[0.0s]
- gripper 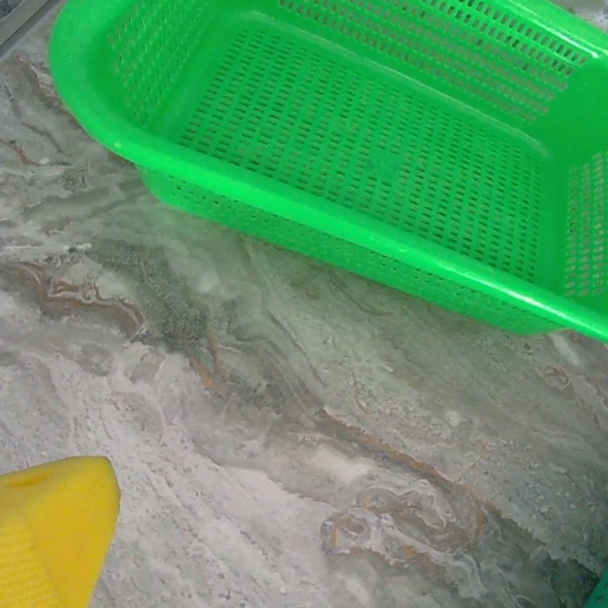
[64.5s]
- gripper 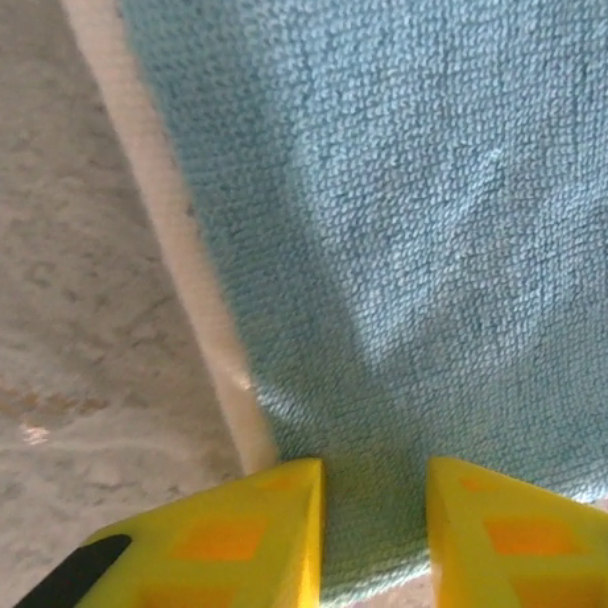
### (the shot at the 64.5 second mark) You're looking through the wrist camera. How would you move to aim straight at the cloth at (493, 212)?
right by 2.0cm; up by 4.6cm

